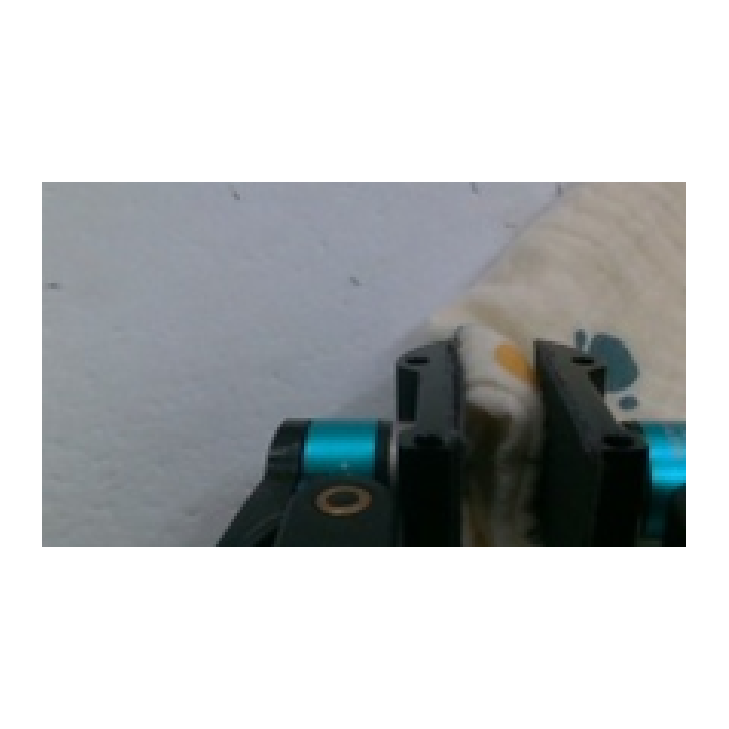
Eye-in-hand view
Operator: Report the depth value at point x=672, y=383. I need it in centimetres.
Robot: It's about 10.0 cm away.
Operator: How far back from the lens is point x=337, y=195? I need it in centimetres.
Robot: The depth is 14.1 cm.
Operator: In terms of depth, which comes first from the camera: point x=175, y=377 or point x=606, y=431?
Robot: Closer: point x=606, y=431
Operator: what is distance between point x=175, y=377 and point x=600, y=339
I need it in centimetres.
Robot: Roughly 7.4 cm.
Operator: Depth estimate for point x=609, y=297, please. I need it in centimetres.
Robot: The depth is 11.0 cm.
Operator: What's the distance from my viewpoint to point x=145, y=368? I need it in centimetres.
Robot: 11.9 cm.
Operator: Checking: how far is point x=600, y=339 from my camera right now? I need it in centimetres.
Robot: Maybe 10.5 cm.
